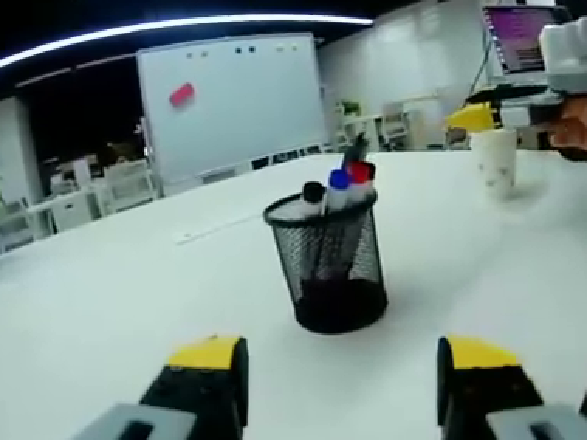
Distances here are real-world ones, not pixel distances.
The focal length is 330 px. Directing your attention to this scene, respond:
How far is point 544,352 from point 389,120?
4.717 meters

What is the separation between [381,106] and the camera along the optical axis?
5233 mm

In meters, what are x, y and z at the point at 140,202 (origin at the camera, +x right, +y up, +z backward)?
(-1.555, 0.139, -3.039)

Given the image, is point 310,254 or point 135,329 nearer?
point 310,254

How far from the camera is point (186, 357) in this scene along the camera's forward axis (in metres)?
0.098

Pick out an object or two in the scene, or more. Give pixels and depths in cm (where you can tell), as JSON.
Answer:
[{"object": "long white table", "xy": [144, 285], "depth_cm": 41.2}, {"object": "paper cup", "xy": [497, 163], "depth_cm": 38.0}, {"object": "black mesh pen holder", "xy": [327, 257]}]

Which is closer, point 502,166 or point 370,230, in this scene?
point 370,230

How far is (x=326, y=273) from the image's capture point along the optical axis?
23.0 cm

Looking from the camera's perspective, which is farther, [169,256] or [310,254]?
[169,256]

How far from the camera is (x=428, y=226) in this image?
1.290 feet

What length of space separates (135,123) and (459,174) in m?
5.728

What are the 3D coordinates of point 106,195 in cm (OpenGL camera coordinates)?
(-191.5, 18.2, -291.9)

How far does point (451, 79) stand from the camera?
406.0 cm

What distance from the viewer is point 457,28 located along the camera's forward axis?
3695 mm

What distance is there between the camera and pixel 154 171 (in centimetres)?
128.5

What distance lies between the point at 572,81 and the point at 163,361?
17.83 inches

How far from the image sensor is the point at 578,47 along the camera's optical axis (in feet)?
0.591

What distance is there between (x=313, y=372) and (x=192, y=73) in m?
1.376
